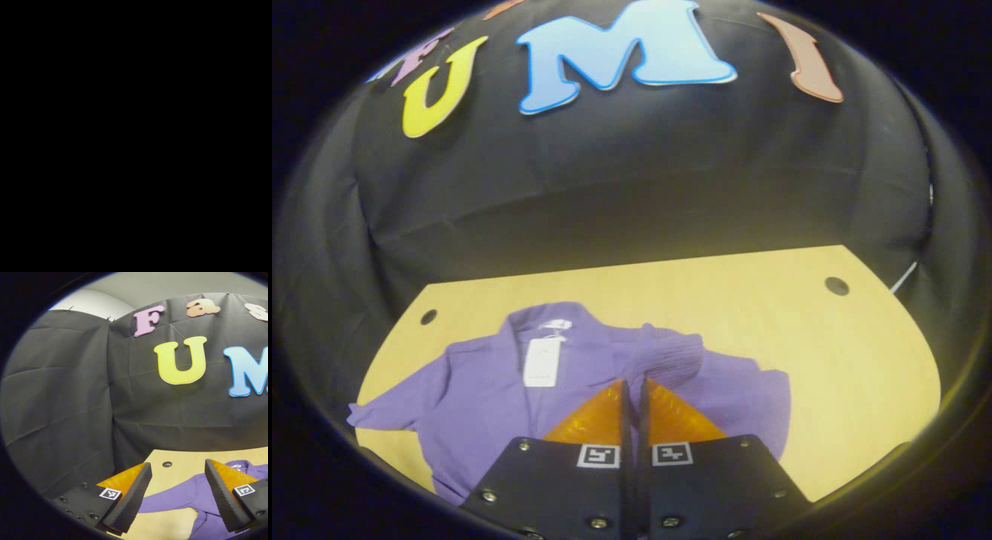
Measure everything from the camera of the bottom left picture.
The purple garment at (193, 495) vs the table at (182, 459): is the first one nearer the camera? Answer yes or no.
yes

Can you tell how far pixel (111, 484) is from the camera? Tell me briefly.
3.5 inches.

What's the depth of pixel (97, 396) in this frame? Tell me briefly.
That's 41.5 inches.

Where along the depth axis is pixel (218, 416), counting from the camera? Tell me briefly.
About 20.9 inches.

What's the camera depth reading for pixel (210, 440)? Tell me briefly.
The camera is 22.7 inches from pixel (210, 440).

